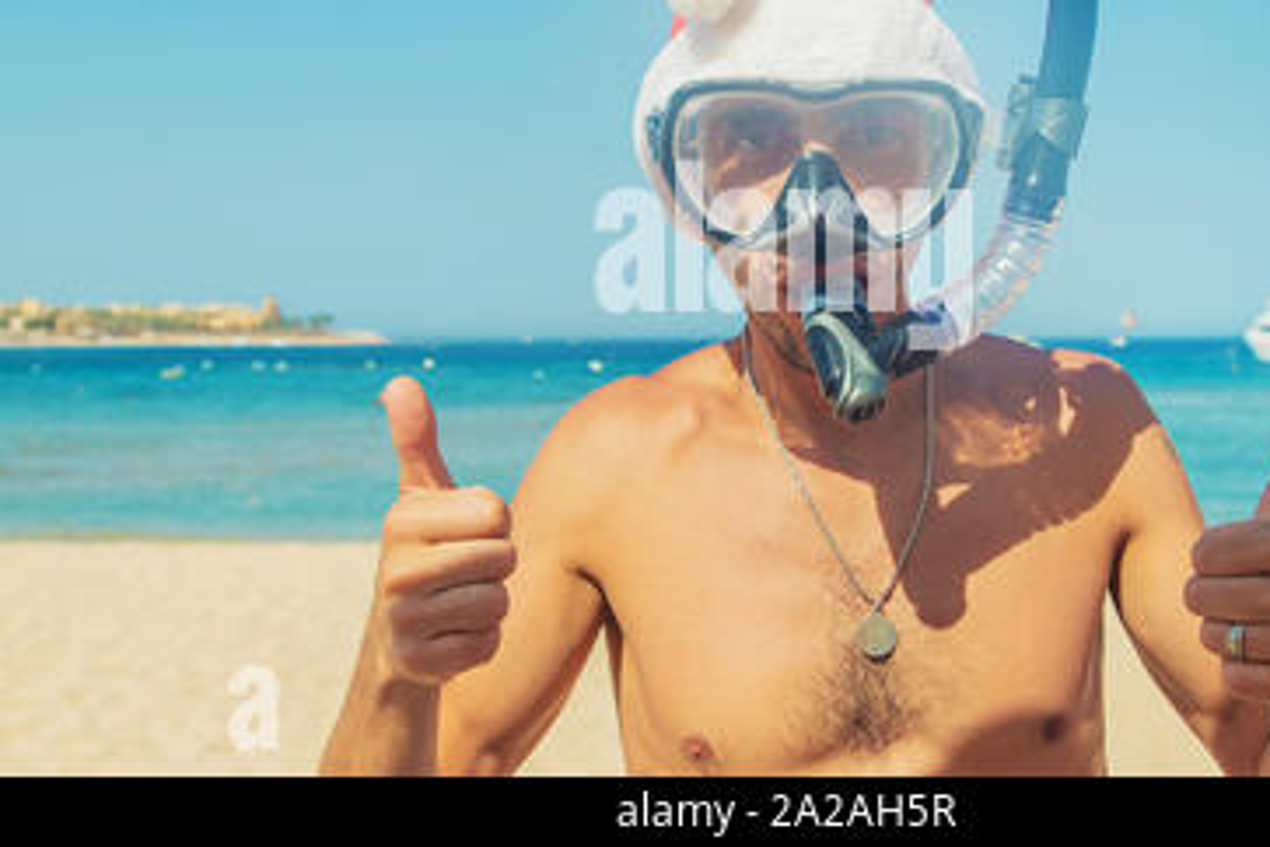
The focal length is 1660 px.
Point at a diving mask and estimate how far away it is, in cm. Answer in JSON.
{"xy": [816, 159], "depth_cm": 93.1}
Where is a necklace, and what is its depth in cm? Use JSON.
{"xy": [876, 617], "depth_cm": 95.7}
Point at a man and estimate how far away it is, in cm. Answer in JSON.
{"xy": [827, 512], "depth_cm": 99.8}
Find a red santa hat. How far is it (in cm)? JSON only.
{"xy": [795, 1], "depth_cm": 96.5}
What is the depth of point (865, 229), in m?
0.926
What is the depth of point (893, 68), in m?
0.959
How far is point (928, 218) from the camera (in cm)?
95.7
